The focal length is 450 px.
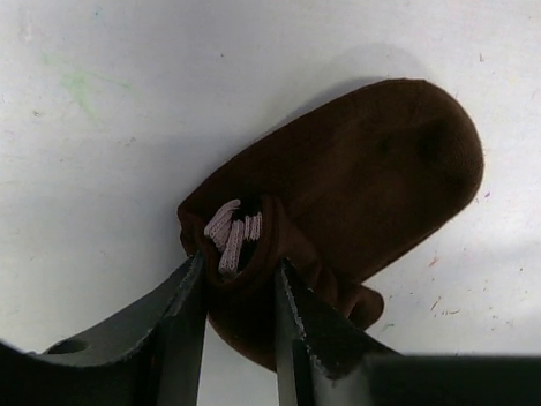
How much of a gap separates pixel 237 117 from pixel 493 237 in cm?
15.9

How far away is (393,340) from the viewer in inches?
9.09

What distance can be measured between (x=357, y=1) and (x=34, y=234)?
0.128 metres

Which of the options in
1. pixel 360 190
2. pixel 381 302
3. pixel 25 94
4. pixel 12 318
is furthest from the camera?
pixel 381 302

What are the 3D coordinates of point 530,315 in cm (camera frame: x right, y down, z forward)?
(16.1, 7.0, 28.1)

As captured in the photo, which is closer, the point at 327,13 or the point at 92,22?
the point at 92,22

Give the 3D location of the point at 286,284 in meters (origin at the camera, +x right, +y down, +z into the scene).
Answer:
(0.004, 0.021, 0.114)

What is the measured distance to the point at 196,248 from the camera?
14.9 centimetres

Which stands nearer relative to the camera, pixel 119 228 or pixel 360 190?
pixel 119 228

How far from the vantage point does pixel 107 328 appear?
84 millimetres

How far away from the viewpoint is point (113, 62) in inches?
5.00

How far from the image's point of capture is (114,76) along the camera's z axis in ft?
0.421

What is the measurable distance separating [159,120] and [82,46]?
0.029 meters

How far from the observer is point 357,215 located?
0.565 ft

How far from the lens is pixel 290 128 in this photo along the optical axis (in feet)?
0.504

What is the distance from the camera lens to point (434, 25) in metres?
0.170

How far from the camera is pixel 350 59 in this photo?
160 mm

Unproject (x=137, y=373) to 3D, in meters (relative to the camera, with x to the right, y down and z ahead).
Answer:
(-0.019, 0.025, 0.064)

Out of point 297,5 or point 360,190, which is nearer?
point 297,5

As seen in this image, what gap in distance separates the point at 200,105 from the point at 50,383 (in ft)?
0.363

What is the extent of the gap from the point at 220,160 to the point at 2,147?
6.5 centimetres

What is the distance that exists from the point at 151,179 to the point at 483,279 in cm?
19.0

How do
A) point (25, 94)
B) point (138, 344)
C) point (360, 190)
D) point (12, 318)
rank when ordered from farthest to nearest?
point (360, 190) → point (12, 318) → point (25, 94) → point (138, 344)
